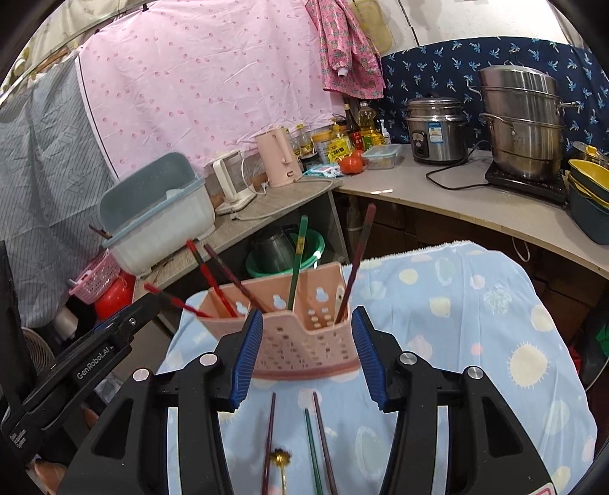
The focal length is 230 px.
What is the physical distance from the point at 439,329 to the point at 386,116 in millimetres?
1247

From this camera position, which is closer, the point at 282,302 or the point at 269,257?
the point at 282,302

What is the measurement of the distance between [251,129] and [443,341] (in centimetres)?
104.7

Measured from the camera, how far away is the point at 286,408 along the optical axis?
0.28 m

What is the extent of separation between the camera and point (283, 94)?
3.130 feet

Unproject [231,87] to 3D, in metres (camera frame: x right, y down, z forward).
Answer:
(-0.324, -0.738, 0.800)

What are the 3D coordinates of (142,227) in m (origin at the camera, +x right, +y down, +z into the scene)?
(-0.495, -0.085, 0.585)

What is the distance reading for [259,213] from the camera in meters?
0.77

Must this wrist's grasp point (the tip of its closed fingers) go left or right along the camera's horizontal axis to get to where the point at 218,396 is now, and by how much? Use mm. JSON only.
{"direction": "left", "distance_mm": 29}

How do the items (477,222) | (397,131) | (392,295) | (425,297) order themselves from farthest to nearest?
(397,131), (477,222), (392,295), (425,297)

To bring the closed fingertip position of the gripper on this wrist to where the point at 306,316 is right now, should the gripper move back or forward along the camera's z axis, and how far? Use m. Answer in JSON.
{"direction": "forward", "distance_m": 0.180}

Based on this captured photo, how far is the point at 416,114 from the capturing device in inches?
27.12

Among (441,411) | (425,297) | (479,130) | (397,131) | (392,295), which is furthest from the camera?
(397,131)

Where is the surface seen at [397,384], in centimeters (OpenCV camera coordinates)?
(3.1, 4.3, 6.7)

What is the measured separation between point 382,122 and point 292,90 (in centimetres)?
49.8

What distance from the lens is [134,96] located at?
0.57 m

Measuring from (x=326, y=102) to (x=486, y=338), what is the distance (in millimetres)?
1270

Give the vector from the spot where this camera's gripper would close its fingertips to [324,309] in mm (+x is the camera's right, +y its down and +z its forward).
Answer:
(23, 35, 181)

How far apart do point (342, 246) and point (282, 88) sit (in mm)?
822

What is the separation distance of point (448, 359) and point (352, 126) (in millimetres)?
1109

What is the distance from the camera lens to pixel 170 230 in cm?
65.1

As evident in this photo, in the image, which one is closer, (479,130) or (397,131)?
(479,130)

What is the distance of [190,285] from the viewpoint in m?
0.70

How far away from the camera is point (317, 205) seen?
93.6cm

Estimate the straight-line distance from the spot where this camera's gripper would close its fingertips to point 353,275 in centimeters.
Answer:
13.9

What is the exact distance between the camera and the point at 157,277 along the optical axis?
0.62 m

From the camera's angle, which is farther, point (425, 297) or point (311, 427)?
point (425, 297)
